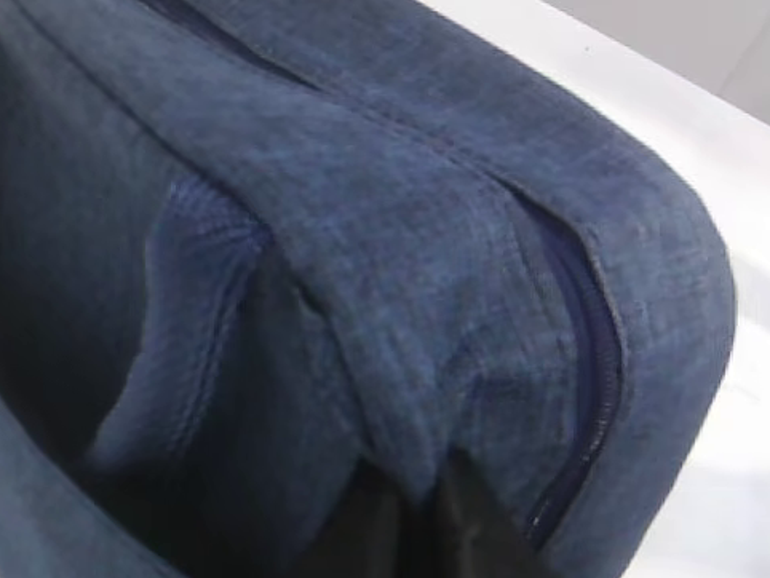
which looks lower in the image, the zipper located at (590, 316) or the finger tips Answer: the finger tips
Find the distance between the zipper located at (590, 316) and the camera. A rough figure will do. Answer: 11 centimetres
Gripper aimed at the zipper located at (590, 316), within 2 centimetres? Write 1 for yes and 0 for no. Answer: 0
